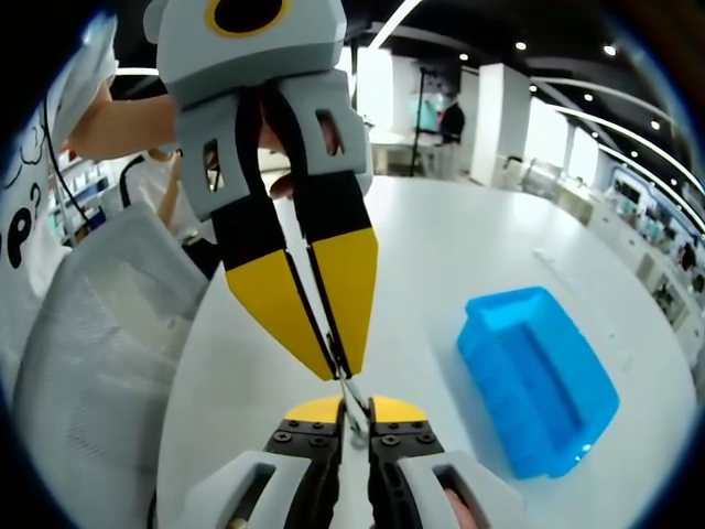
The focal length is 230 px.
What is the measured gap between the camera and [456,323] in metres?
0.245

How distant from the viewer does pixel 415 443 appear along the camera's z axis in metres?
0.067

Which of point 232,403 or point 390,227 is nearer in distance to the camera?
point 232,403

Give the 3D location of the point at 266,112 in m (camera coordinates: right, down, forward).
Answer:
(-0.040, -0.073, 0.077)

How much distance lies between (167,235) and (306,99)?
0.265 meters

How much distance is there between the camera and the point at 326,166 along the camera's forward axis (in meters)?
0.078

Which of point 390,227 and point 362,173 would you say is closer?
point 362,173

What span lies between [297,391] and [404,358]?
106 mm

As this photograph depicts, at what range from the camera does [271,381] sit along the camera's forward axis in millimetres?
189

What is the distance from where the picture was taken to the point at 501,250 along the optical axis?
14.65 inches

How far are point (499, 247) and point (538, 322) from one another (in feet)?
0.713

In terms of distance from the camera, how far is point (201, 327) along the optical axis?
0.228 metres

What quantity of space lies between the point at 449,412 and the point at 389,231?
0.316 metres

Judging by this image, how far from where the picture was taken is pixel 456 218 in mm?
470

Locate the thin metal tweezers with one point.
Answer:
(353,406)

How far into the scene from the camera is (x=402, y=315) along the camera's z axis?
0.841 feet

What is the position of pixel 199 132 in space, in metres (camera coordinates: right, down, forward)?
(-0.061, -0.057, 0.061)

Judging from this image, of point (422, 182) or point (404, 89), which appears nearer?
point (422, 182)
